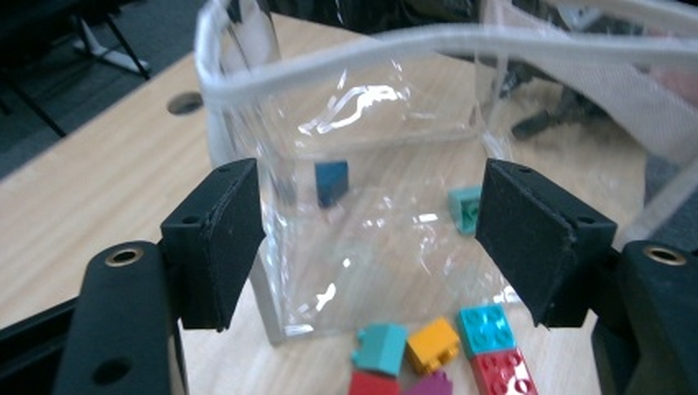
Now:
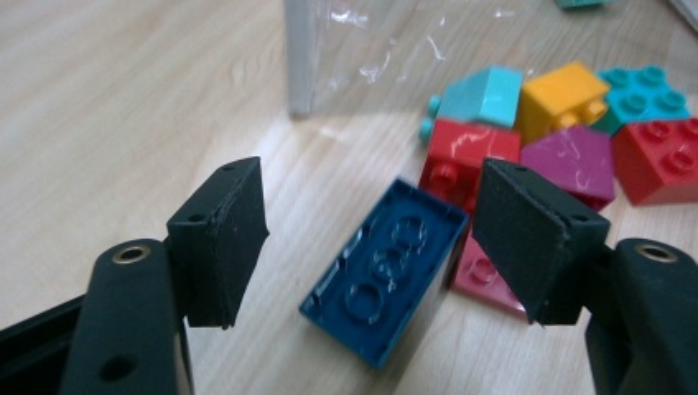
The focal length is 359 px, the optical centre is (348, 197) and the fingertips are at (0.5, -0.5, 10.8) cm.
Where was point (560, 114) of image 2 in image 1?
[428, 361]
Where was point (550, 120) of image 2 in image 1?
[421, 367]
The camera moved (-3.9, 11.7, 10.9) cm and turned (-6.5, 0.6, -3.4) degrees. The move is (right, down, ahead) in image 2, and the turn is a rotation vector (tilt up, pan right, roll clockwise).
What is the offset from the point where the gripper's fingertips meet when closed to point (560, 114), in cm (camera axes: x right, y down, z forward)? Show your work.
In image 1: (428, 361)
Lens distortion: small
Corrected for the turn = (428, 361) rotated by (6.5, -0.6, 3.4) degrees = (412, 318)
Disparity in y = 318 - 114 = 204 px
Pixels from centre = 318 - 197 = 121 px
Depth = (focal length * move down - pixels from centre * move ahead) / disparity = (359 * 11.7 - 121 * 10.9) / 204 = (4200.3 - 1318.9) / 204 = 2881.4 / 204 = 14.1 cm
Right of the camera = (x - centre x) * depth / focal length = (560 - 348) * 14.1 / 359 = 8.3 cm
Down from the camera = (y - centre y) * depth / focal length = (114 - 197) * 14.1 / 359 = -3.3 cm
Offset = (right, down, depth) - fingertips = (8.3, -3.3, 14.1) - (0.5, -0.5, 10.8) = (7.8, -2.8, 3.3) cm
Between the fingers? no
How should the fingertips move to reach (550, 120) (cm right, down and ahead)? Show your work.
In image 1: (421, 367)
Lens distortion: small
Corrected for the turn = (421, 367) rotated by (6.5, -0.6, 3.4) degrees = (405, 323)
Disparity in y = 323 - 120 = 203 px
Pixels from centre = 323 - 197 = 126 px
Depth = (focal length * move down - pixels from centre * move ahead) / disparity = (359 * 11.7 - 126 * 10.9) / 203 = (4200.3 - 1373.4) / 203 = 2826.9 / 203 = 13.9 cm
Right of the camera = (x - centre x) * depth / focal length = (550 - 348) * 13.9 / 359 = 7.8 cm
Down from the camera = (y - centre y) * depth / focal length = (120 - 197) * 13.9 / 359 = -3.0 cm
Offset = (right, down, depth) - fingertips = (7.8, -3.0, 13.9) - (0.5, -0.5, 10.8) = (7.3, -2.5, 3.1) cm
Between the fingers? no
